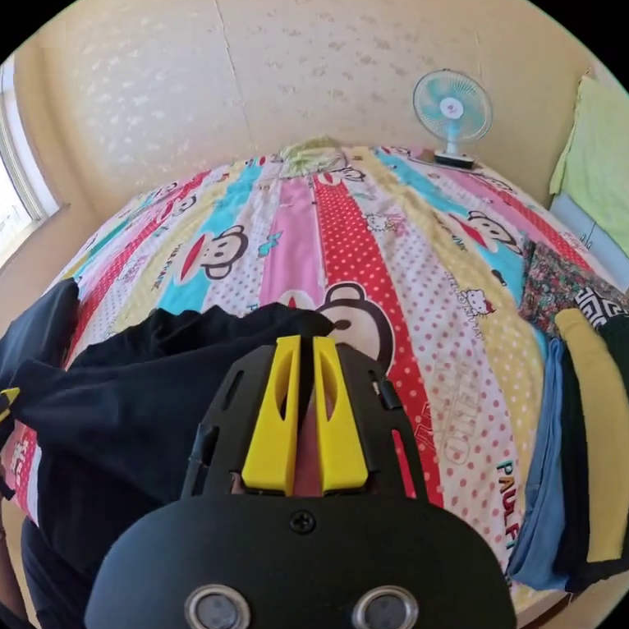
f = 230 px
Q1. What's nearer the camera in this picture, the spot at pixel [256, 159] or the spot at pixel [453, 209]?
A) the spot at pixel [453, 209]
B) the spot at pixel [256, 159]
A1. A)

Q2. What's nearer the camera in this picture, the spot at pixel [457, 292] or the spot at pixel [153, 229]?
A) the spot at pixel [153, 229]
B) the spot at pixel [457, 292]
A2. B)

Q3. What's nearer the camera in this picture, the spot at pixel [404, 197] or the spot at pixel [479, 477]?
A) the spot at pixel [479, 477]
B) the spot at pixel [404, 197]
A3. A)

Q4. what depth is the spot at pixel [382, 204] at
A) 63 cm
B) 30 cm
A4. A)

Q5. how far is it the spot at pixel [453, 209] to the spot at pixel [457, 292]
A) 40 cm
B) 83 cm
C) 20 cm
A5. A)

